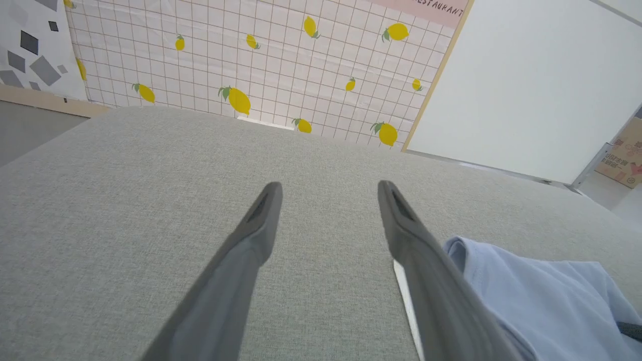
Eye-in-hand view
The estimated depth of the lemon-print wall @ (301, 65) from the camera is 84 centimeters.
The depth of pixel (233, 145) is 35 centimeters.
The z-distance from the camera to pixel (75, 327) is 14 centimeters.
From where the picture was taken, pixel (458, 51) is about 96 centimeters away.
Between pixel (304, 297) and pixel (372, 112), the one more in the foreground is pixel (304, 297).
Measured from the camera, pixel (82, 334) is 14 centimeters away.
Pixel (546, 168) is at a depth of 130 centimeters.
